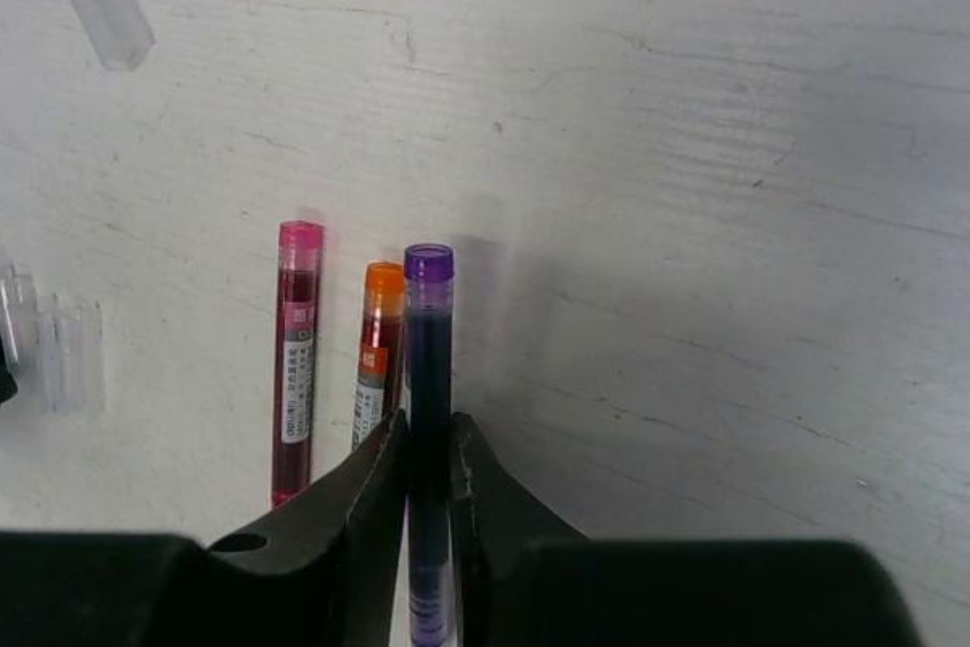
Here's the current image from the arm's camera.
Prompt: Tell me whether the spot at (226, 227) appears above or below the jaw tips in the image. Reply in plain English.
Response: The spot at (226, 227) appears above the jaw tips in the image.

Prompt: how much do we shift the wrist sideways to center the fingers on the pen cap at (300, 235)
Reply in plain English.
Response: The sideways correction needed to align the end effector with the pen cap at (300, 235) is 3.2 centimeters to the left.

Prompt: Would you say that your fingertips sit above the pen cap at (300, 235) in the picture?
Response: No.

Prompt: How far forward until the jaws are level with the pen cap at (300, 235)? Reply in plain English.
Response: The approach-axis offset between the TCP and the pen cap at (300, 235) is 3.7 centimeters.

